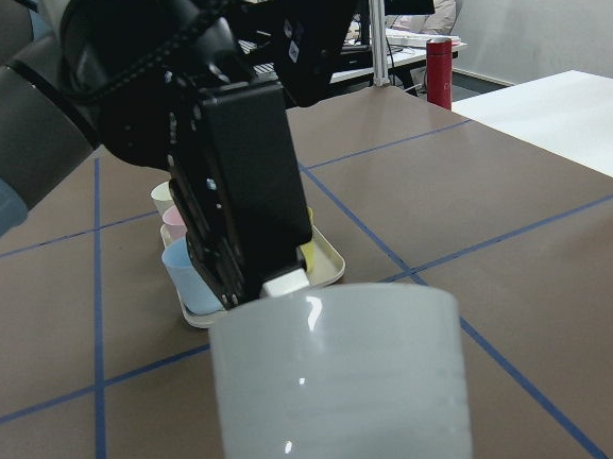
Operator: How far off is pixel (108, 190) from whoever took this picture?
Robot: Approximately 40.5 in
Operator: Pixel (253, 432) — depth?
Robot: Approximately 6.7 in
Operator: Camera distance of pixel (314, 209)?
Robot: Approximately 32.8 in
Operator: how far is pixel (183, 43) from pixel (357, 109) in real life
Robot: Approximately 42.7 in
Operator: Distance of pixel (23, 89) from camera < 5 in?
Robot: No
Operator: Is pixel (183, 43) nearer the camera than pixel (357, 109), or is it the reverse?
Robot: Pixel (183, 43)
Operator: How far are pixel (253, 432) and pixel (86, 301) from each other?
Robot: Approximately 23.9 in
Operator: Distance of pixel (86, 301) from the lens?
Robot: Approximately 27.6 in
